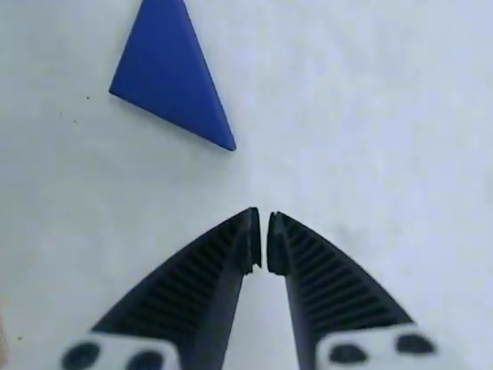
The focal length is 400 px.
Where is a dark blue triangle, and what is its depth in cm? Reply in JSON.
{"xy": [166, 64], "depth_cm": 13.4}
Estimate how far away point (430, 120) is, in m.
0.143
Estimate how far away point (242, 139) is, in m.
0.148
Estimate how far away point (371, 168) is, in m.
0.148
